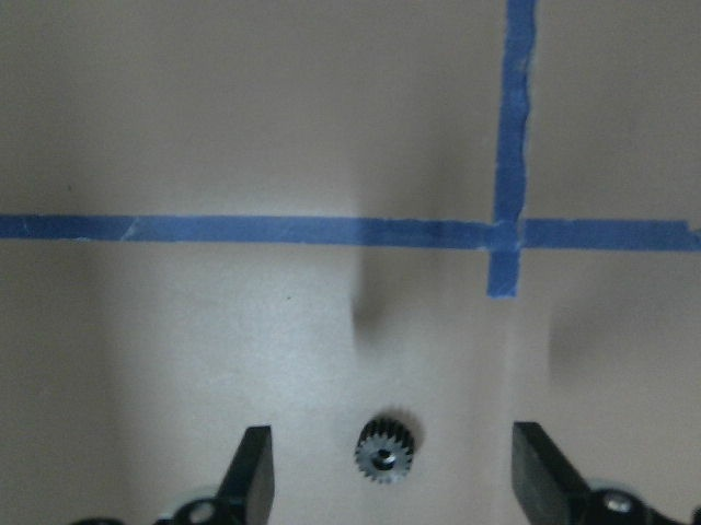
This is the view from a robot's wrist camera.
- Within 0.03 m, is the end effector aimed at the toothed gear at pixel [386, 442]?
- yes
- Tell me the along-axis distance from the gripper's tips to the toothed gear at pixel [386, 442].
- The approach-axis offset between the TCP and the toothed gear at pixel [386, 442] is 31 mm.
